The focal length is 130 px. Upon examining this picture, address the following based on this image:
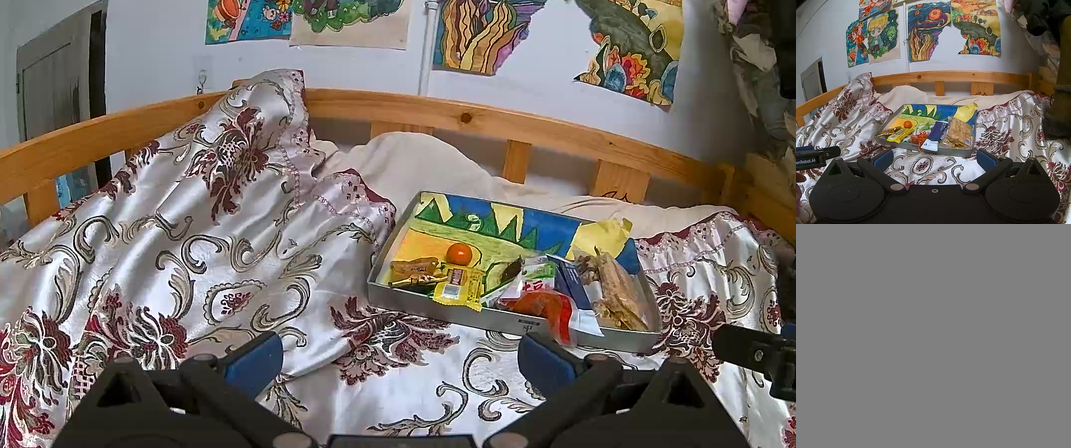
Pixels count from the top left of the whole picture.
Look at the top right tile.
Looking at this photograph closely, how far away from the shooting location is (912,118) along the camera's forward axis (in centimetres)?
56.7

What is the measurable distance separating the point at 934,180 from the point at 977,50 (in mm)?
641

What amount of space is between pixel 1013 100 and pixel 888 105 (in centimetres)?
57.6

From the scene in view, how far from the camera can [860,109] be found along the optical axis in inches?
21.72

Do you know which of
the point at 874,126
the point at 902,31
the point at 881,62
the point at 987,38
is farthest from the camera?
the point at 881,62

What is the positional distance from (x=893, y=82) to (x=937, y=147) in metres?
0.531

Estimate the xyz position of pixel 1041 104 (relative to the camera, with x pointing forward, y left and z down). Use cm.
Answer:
(32.4, -36.3, -4.9)

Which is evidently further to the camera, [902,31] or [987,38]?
[902,31]

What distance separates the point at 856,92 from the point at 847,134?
218 millimetres

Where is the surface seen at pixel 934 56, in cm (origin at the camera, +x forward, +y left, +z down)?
(65.8, 0.6, -34.7)

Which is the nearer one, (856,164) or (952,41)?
(856,164)

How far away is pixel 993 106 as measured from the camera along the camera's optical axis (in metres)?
0.499

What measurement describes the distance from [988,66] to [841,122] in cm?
78.5

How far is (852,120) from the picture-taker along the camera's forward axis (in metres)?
0.515

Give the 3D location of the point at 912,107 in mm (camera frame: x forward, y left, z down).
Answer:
(616, 111, -54)

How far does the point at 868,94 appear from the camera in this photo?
648mm

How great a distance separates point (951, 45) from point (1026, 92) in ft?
1.473

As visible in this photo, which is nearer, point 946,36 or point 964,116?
point 964,116

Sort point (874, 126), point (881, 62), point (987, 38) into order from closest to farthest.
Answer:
point (874, 126)
point (987, 38)
point (881, 62)

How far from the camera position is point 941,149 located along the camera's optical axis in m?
0.360

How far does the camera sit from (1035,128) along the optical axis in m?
0.298

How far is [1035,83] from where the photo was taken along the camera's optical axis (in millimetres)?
493

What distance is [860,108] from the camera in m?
0.555
